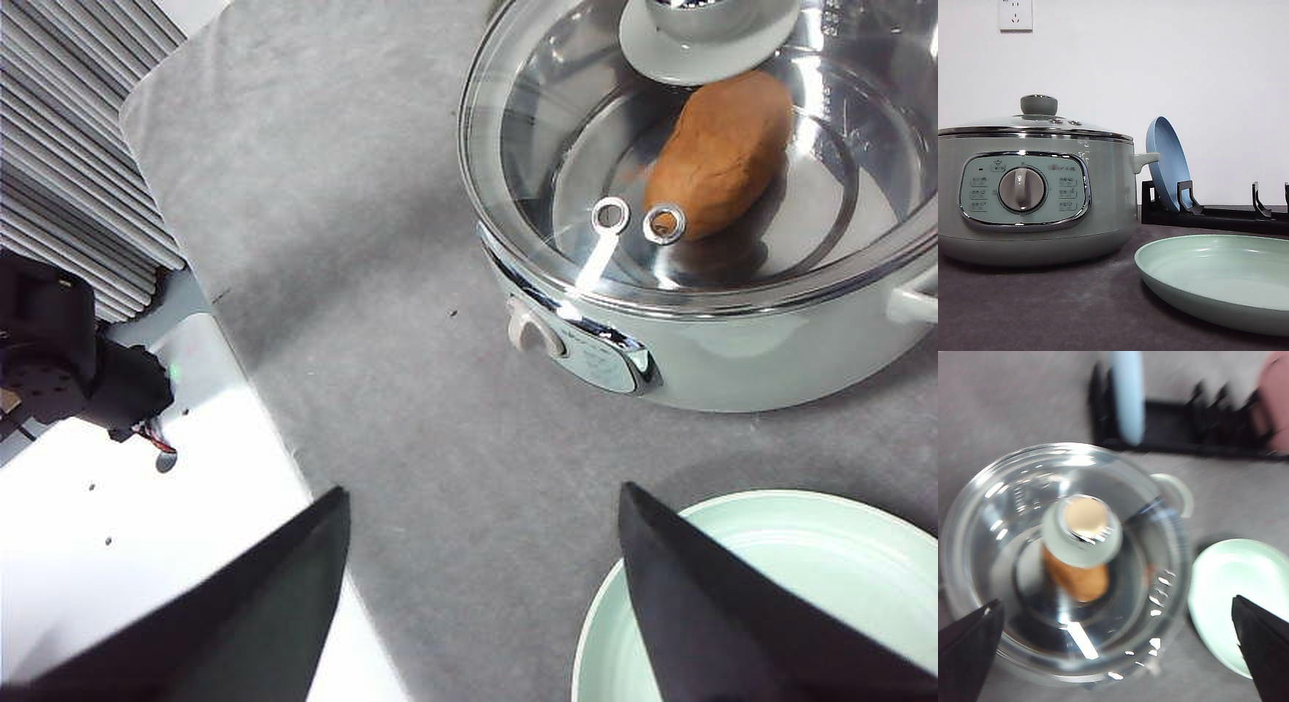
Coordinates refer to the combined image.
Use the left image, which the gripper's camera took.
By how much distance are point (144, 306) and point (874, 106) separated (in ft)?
5.680

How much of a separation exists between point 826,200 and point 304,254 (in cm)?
36.9

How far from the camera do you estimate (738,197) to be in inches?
12.82

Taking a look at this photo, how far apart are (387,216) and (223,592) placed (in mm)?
450

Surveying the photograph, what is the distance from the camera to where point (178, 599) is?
0.084 meters

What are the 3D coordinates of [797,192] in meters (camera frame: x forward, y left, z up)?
(0.370, -0.176, 0.087)

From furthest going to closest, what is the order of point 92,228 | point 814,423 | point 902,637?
point 92,228
point 814,423
point 902,637

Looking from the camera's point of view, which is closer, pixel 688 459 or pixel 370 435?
pixel 688 459

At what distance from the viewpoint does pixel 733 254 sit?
1.224 feet

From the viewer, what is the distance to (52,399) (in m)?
0.429

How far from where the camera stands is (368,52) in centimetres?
59.5

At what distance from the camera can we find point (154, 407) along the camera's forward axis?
50.8cm

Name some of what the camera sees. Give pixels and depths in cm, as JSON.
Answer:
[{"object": "orange-brown potato", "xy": [719, 156], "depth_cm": 31.8}, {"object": "steamer", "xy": [703, 351], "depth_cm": 27.9}, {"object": "green plate", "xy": [836, 571], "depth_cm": 31.8}, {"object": "grey mat", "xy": [367, 294], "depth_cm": 49.2}]

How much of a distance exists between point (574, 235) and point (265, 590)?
339 millimetres

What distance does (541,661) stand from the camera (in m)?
0.355

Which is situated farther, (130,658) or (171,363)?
(171,363)

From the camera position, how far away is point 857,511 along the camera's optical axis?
308 mm

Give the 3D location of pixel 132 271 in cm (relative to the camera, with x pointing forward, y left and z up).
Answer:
(164.1, 85.9, 19.3)
